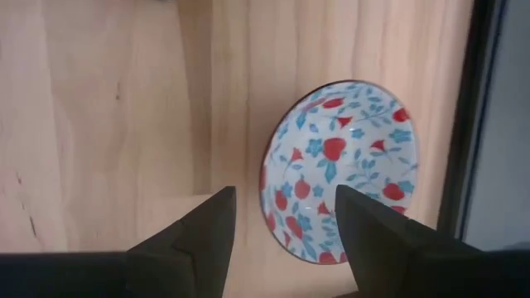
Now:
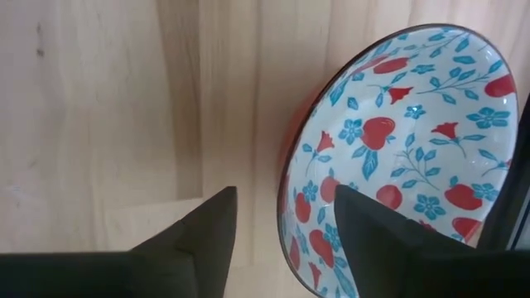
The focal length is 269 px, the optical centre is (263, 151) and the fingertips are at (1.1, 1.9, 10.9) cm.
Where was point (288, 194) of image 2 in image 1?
[270, 188]
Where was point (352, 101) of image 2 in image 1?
[313, 126]
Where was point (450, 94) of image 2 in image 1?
[375, 121]
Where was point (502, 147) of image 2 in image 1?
[411, 155]
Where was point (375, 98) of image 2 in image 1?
[329, 124]
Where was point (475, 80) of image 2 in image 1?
[385, 112]
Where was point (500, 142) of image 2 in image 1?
[409, 152]
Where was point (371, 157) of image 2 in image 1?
[331, 166]
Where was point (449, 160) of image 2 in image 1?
[383, 166]
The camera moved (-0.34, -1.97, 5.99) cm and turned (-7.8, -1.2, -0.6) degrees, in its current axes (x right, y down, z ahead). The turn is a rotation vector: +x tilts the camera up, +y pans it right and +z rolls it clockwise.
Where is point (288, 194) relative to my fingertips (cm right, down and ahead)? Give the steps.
Same point in image 1: (270, 188)
Lens distortion: small
Corrected for the turn = (270, 188) rotated by (7.8, 1.2, 0.6) degrees = (275, 151)
Disparity in y = 151 - 194 = -43 px
Pixels from centre = 151 - 151 = 0 px
Depth = (focal length · move down - pixels from centre · move ahead) / disparity = (269 · (-1.97) - 0 · 5.99) / (-43) = (-529.93 - 0) / (-43) = -529.93 / (-43) = 12.3 cm
Right of the camera = (x - centre x) · depth / focal length = (288 - 263) · 12.3 / 269 = 1.1 cm
Down from the camera = (y - centre y) · depth / focal length = (194 - 151) · 12.3 / 269 = 2.0 cm
From the fingertips = (right, down, depth) - fingertips = (1.1, 2.0, 12.3) - (1.1, 1.9, 10.9) = (0.0, 0.1, 1.4) cm
Between the fingers? maybe
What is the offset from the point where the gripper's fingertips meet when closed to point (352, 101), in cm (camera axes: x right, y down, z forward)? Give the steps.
Same point in image 1: (313, 126)
Lens distortion: small
Corrected for the turn = (313, 126) rotated by (7.8, 1.2, 0.6) degrees = (321, 89)
Disparity in x = 321 - 352 = -31 px
Pixels from centre = 321 - 263 = 58 px
Depth = (focal length · move right - pixels from centre · move ahead) / disparity = (269 · (-0.34) - 58 · 5.99) / (-31) = (-91.46 - 347.42) / (-31) = -438.88 / (-31) = 14.2 cm
Right of the camera = (x - centre x) · depth / focal length = (352 - 263) · 14.2 / 269 = 4.7 cm
Down from the camera = (y - centre y) · depth / focal length = (101 - 151) · 14.2 / 269 = -2.6 cm
From the fingertips = (right, down, depth) - fingertips = (4.7, -2.6, 14.2) - (1.1, 1.9, 10.9) = (3.6, -4.5, 3.3) cm
Between the fingers? no
